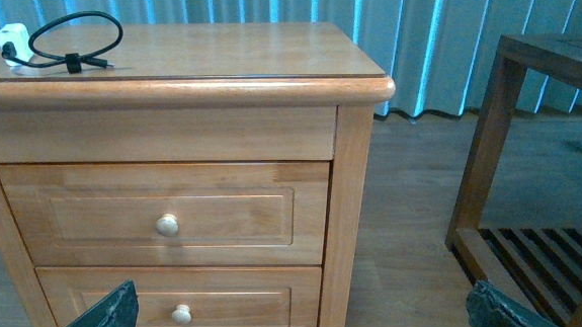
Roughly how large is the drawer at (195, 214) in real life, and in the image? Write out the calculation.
Physical size ≈ 36.2 cm
Opposite edges: (15, 216), (325, 213)
Size in pixels = √((325 - 15)² + (216 - 213)²) = 310 px
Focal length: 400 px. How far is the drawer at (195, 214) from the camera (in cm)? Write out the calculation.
Depth = focal length · physical size / size in pixels = 400 · 36.2 / 310 = 46.7 cm
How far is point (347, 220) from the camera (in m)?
0.465
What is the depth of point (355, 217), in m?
0.464
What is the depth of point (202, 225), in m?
0.473
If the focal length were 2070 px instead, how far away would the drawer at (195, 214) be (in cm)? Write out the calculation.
Depth = focal length · physical size / size in pixels = 2070 · 36.2 / 310 = 241.7 cm
